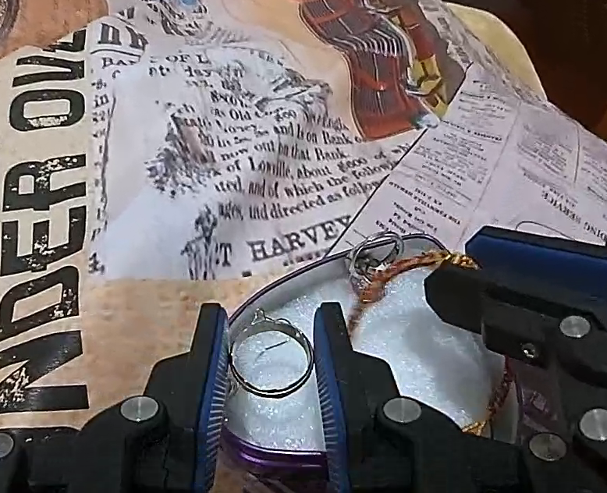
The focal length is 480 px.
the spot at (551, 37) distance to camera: 1.631 m
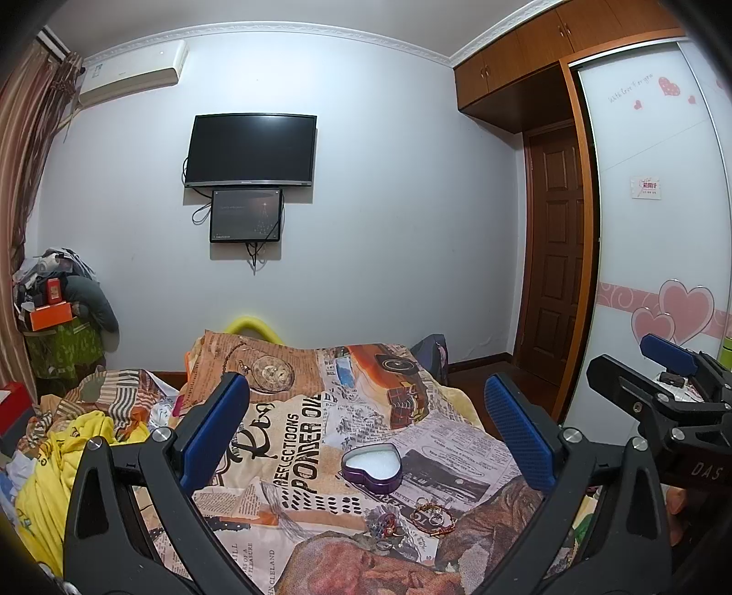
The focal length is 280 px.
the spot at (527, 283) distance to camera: 2.003 m
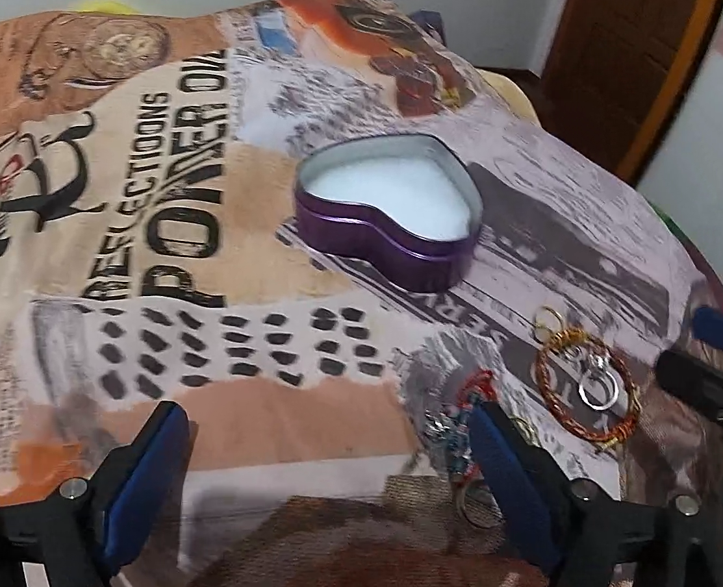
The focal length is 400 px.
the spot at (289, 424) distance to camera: 0.130 m
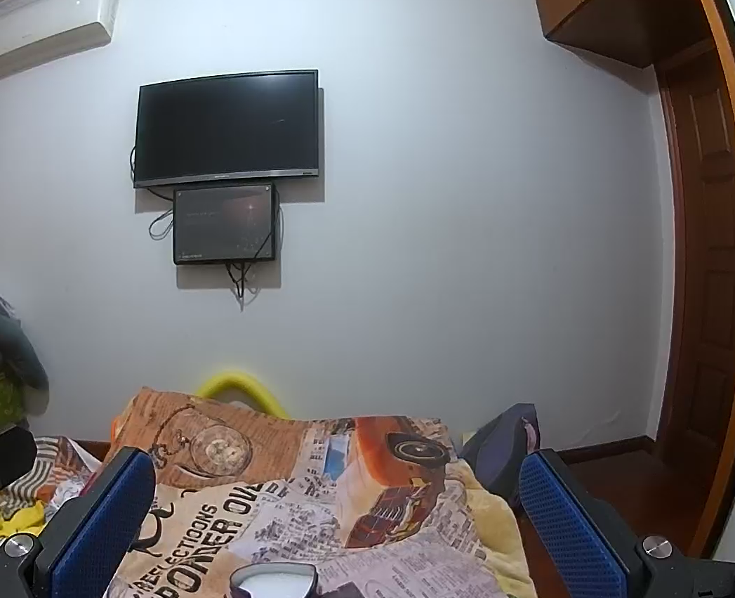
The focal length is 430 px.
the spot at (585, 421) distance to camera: 1.832 m
